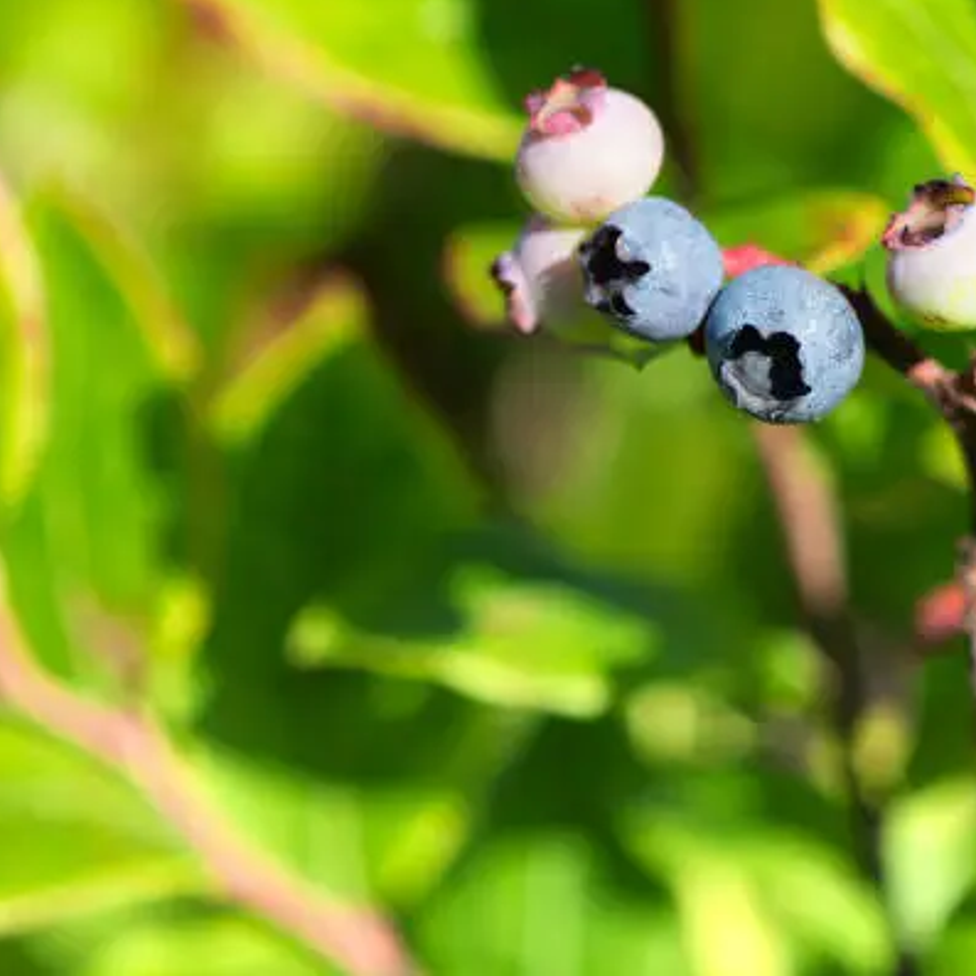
Do you think the pink-tinged berry near <957, 256> or the green leaf near <102, 436> is closer to the camera?
(A) the green leaf
(B) the pink-tinged berry
-> (B)
What would you say the width of the ripe blue blueberry near <785, 345> is?
-> 0.4in.
From this vantage point, how far off is the unripe white berry near <586, 151>?
(A) 4.0in
(B) 8.2in
-> (B)
The unripe white berry near <586, 151>: how wide?
-> 0.4in.
At what distance from the camera does the berry cluster near <930, 276> appear?
(A) 8.1in
(B) 2.9in
(C) 1.7in
(D) 4.8in
-> (A)
